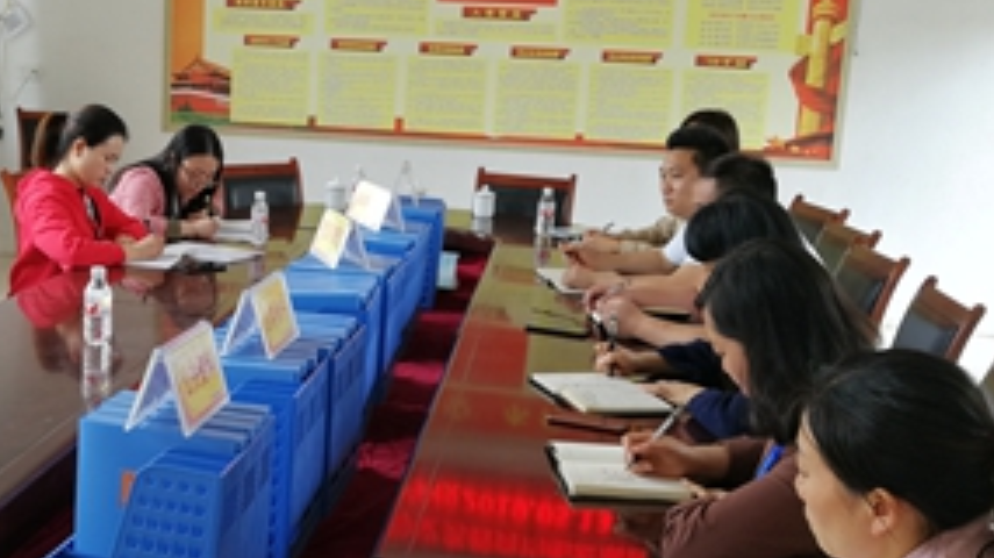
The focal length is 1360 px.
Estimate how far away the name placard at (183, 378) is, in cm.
191.5
